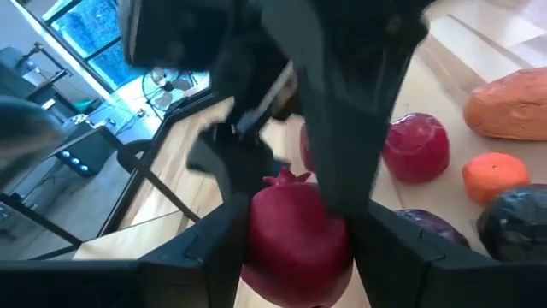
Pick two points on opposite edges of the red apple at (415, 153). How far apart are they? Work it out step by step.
Physical size: about 6.6 cm
Edges: (415, 113), (415, 183)
Apparent size = 183 - 113 = 70 px
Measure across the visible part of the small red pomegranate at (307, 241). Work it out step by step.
Physical size: about 3.3 cm
Edges: (248, 233), (348, 247)
Apparent size = sqrt((348 - 248)^2 + (247 - 233)^2) = 101 px
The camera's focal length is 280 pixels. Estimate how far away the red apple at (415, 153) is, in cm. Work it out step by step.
Distance from the camera = focal length * physical size / apparent size = 280 * 6.6 / 70 = 26.4 cm
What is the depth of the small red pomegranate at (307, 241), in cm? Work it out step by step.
Distance from the camera = focal length * physical size / apparent size = 280 * 3.3 / 101 = 9.1 cm
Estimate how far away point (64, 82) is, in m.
3.731
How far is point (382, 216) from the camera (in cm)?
8.2
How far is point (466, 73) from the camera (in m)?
0.350
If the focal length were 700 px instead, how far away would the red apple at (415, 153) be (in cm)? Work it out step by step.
Distance from the camera = focal length * physical size / apparent size = 700 * 6.6 / 70 = 66.0 cm
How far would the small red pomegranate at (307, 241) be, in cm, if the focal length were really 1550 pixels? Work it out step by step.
Distance from the camera = focal length * physical size / apparent size = 1550 * 3.3 / 101 = 50.6 cm
